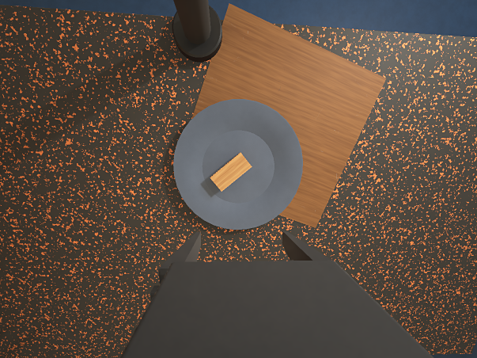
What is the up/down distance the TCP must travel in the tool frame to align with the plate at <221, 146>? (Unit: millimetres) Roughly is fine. 86 millimeters up
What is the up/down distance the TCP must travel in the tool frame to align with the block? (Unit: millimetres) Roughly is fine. 33 millimeters up
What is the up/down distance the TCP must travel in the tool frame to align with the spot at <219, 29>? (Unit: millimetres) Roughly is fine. 290 millimeters up
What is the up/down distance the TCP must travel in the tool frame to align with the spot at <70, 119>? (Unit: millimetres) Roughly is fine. 137 millimeters up
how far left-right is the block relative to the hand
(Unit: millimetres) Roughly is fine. 7 millimeters to the left
